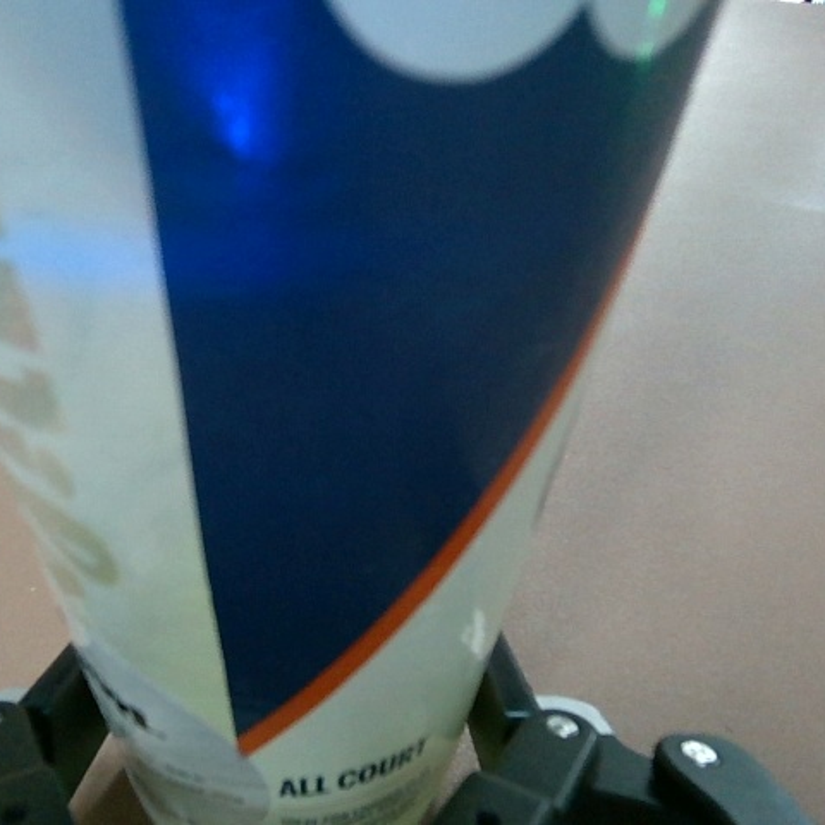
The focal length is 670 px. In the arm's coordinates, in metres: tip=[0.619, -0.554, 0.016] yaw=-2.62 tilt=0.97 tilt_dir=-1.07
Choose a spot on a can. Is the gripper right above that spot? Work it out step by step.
Can: at (268, 265)
Where the gripper would land: (296, 698)
Offset right in the picture ≈ 0.004 m
Offset up in the picture ≈ -0.039 m (as if seen from straight overhead; perspective puts the point's pixel above the landing spot)
Picture right, in the arm's axes = (cos(yaw), sin(yaw)) = (cos(-2.62), sin(-2.62)) = (-0.867, -0.498)
Picture up, in the arm's axes = (-sin(yaw), cos(yaw)) = (0.498, -0.867)
Move = offset right * picture right + offset up * picture up = 0.004 * (-0.867, -0.498) + (-0.039) * (0.498, -0.867) = (-0.023, 0.032) m
New position = tip + move = (0.619, -0.554) + (-0.023, 0.032) = (0.596, -0.522) m
Distance to move = sqrt((-0.023)^2 + 0.032^2) = 0.039 m
Lined up (within 0.02 m)? 0.039 >= 0.02, so no
